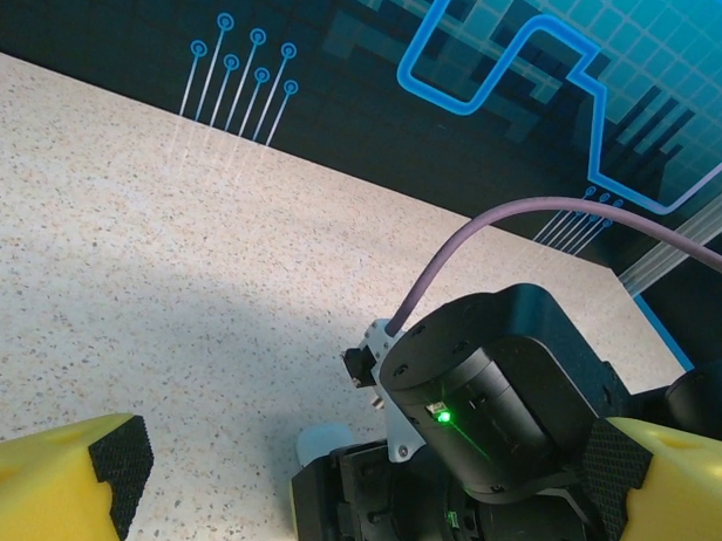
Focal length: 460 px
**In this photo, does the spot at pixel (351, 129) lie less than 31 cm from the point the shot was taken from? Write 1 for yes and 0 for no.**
0

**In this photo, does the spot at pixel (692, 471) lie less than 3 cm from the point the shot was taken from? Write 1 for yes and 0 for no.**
0

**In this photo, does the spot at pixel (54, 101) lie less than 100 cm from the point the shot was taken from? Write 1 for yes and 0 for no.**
1

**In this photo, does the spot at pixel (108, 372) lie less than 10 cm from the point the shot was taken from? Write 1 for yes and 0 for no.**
0

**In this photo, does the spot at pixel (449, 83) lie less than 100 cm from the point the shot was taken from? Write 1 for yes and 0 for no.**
1

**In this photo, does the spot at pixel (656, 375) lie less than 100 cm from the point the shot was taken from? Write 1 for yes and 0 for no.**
1

